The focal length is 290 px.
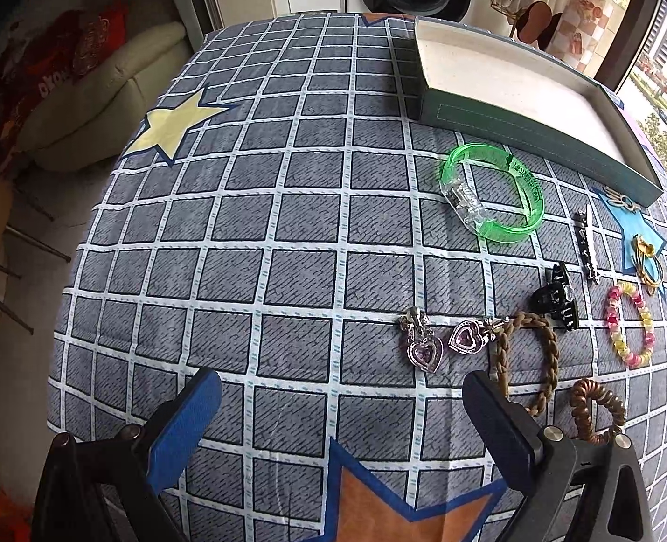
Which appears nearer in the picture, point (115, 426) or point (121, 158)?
point (115, 426)

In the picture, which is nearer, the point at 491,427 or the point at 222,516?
the point at 491,427

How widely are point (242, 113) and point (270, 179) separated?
0.094m

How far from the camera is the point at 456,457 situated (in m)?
0.113

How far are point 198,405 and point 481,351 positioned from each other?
0.445ft

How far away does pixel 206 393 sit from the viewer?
9.5cm

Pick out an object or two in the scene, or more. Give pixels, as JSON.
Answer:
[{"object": "translucent green bangle", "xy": [491, 193]}, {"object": "braided brown band", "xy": [526, 361]}, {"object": "brown spiral hair tie", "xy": [596, 410]}]

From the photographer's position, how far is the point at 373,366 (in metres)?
0.136

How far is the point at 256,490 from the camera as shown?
0.370ft

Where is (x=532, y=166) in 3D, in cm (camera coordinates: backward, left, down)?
(-18.1, -15.9, -8.8)

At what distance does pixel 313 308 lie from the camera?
148 millimetres

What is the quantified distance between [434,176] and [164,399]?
0.218 m

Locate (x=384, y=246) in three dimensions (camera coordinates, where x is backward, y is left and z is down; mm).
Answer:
(-160, -29, -14)

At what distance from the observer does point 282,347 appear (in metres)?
0.142

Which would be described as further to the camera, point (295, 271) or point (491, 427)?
point (295, 271)

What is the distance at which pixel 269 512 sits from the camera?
0.352ft

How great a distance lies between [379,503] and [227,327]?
4.85 inches

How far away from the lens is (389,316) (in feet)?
0.474
